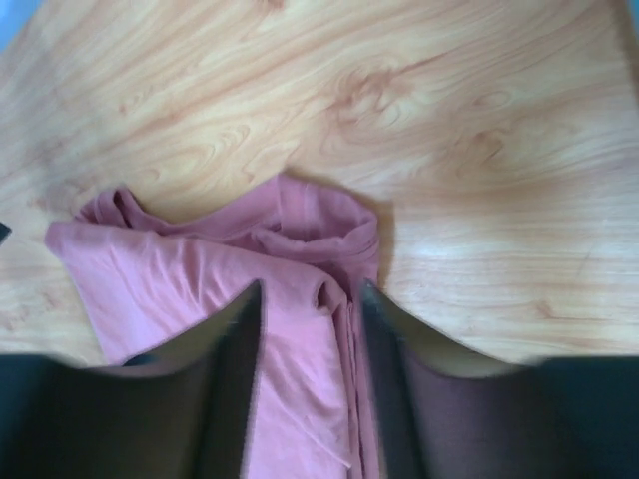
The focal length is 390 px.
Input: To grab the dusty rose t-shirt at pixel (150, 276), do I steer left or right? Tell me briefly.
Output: My answer: left.
